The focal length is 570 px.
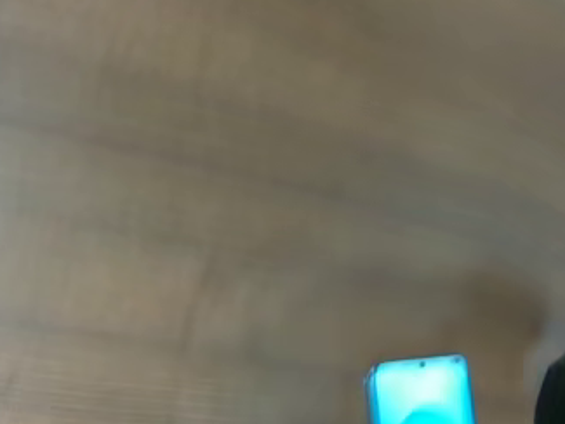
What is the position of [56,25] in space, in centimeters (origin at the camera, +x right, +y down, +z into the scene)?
(-11.6, -9.6, 28.2)

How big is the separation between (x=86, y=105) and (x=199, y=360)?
0.139 m

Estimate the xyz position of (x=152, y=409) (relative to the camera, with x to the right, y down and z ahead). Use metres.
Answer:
(-0.061, 0.092, 0.264)

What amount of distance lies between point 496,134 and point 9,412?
348 mm

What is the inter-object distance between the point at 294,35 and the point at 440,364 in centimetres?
21.6

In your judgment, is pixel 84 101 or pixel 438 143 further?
pixel 438 143

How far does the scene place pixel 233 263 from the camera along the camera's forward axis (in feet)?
0.977

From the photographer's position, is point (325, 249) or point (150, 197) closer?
point (150, 197)

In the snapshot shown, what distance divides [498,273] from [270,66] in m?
0.202

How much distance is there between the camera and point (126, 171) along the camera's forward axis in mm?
282

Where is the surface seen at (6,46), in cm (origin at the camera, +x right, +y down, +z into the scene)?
(-13.5, -8.1, 26.9)

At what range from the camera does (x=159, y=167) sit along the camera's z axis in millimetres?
290

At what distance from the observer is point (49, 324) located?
0.252 meters

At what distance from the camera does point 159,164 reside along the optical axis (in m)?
0.291

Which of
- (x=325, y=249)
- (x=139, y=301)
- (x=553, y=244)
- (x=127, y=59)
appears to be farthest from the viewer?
(x=553, y=244)

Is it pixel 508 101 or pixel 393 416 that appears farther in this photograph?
pixel 508 101

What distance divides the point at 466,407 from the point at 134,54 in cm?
27.3

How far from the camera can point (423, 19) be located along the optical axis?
1.314 feet

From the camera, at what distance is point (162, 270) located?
0.280 metres

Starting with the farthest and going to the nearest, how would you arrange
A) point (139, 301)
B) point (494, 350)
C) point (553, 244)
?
point (553, 244) → point (494, 350) → point (139, 301)

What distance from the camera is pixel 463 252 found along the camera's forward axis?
0.369 m

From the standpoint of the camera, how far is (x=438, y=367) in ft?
1.087

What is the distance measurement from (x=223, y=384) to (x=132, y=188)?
10.7cm
